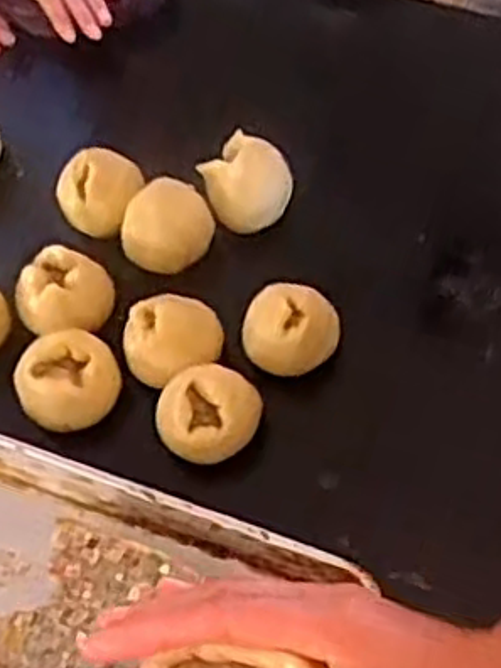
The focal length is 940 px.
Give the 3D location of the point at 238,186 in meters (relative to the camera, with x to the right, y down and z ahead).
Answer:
(-0.007, -0.121, 0.837)

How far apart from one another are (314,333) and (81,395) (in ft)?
0.612

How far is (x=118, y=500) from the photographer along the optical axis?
2.352 feet

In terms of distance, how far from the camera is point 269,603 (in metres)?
0.328

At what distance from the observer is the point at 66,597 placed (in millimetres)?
657

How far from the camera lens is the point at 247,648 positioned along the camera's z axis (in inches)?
12.92

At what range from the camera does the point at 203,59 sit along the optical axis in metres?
1.185

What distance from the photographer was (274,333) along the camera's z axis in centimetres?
74.5

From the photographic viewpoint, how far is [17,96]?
3.454ft

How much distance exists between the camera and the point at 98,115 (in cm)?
108.0

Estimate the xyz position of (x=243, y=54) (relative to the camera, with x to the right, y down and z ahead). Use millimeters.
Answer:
(-3, -315, 1160)

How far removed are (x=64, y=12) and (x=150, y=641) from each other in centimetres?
78.7

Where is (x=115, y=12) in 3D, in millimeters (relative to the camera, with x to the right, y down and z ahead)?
(-127, -308, 1010)

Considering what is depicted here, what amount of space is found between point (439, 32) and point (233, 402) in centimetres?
50.5

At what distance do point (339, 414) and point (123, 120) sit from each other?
44.4cm

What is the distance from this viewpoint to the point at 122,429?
793mm
